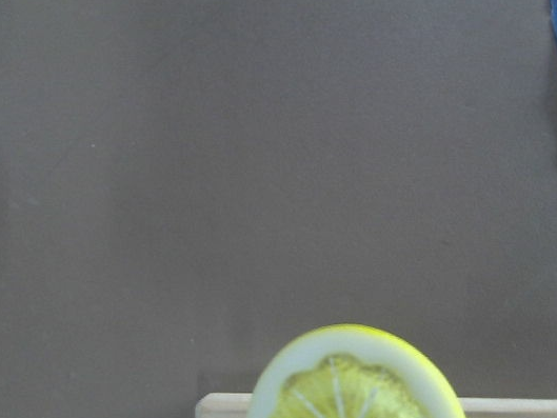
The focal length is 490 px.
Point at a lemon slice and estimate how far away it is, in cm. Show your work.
Location: (350, 402)
Edge pixels: (252, 400), (457, 400)
Span in the image = 457 - 252 = 205 px
Actual span ≈ 5.4 cm
Distance = focal length × actual span / span in the image = 490 × 5.4 / 205 = 12.9 cm
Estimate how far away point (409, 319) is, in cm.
21.1
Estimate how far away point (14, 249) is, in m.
0.240
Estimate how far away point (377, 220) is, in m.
0.217
